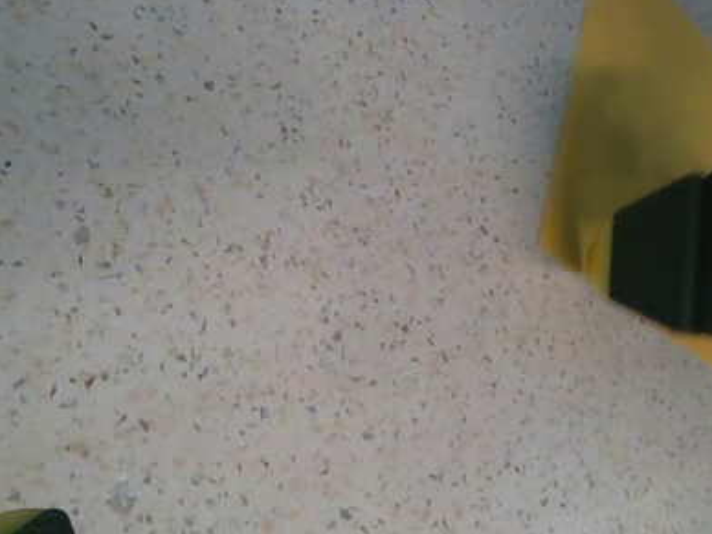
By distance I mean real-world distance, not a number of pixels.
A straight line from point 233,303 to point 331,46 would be ten centimetres long.
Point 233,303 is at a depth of twenty-two centimetres.
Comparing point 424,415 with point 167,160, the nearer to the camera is point 167,160.
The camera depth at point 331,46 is twenty-six centimetres.
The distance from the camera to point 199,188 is twenty-two centimetres.
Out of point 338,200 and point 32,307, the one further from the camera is point 338,200.
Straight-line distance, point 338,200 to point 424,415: eight centimetres.
